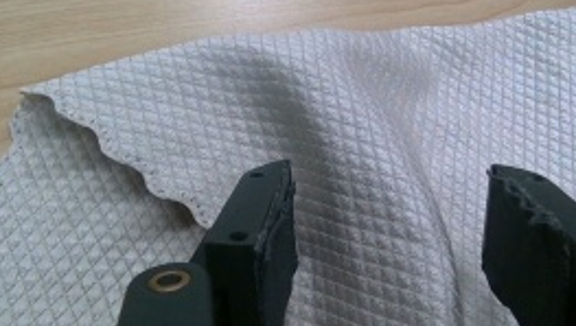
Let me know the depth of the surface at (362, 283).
3.8 inches
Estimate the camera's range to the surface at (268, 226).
2.9 inches
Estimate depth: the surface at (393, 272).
3.8 inches
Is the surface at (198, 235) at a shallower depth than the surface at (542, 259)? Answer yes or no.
no
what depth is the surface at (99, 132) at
4.5 inches
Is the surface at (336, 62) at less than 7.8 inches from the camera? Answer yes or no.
yes
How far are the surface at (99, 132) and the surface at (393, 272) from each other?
2.9 inches
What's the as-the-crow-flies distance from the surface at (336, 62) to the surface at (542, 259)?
2.5 inches
